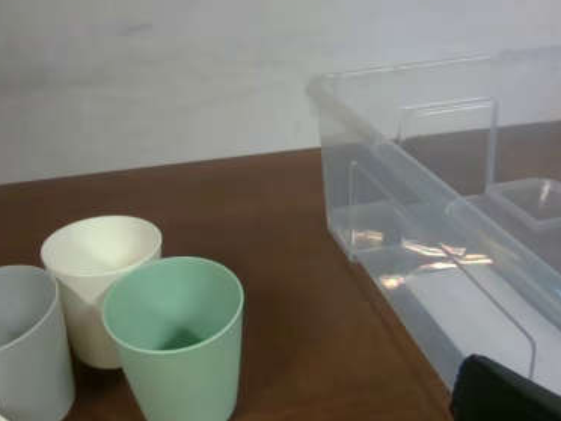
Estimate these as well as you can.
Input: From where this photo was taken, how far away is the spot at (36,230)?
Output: About 48.7 cm.
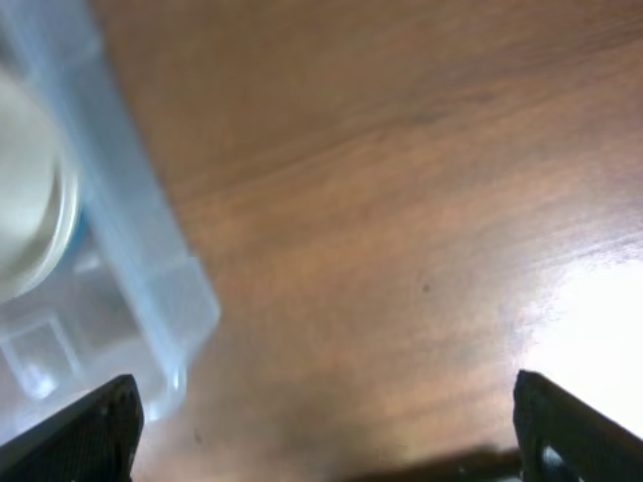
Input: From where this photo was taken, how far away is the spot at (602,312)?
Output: About 37.6 cm.
